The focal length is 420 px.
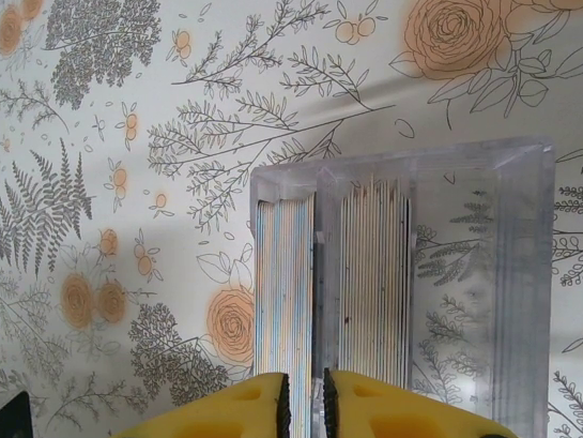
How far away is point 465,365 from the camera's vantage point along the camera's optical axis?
159 mm

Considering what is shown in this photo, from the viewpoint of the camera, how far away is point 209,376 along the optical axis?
231mm

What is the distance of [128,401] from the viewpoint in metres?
0.268

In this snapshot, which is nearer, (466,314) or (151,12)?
(466,314)

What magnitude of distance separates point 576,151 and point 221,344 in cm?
18.5

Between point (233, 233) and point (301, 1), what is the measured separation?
120 millimetres

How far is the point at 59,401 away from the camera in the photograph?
31.2 centimetres

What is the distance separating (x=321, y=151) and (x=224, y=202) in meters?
0.064

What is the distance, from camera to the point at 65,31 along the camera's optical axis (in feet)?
1.024

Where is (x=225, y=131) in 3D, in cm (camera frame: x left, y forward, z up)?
(3.6, 22.7, 4.7)

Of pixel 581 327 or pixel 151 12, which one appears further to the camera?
pixel 151 12

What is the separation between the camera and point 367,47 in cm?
18.4

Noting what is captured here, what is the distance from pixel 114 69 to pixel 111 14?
1.47 inches

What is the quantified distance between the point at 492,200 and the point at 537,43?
5.8 cm

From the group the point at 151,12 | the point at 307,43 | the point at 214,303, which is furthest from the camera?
the point at 151,12

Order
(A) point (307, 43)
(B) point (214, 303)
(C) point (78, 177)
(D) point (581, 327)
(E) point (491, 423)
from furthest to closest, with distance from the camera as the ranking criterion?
(C) point (78, 177) > (B) point (214, 303) > (A) point (307, 43) > (D) point (581, 327) > (E) point (491, 423)

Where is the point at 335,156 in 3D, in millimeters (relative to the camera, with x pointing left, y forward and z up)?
(-20, 192, 28)

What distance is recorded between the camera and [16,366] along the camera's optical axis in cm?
34.7

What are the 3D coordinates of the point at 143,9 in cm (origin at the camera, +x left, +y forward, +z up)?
(9.2, 26.5, 13.1)

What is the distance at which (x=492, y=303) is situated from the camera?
15.5 centimetres

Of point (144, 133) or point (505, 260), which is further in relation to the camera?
point (144, 133)

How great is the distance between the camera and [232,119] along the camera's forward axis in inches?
8.85

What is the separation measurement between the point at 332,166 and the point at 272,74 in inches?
2.35
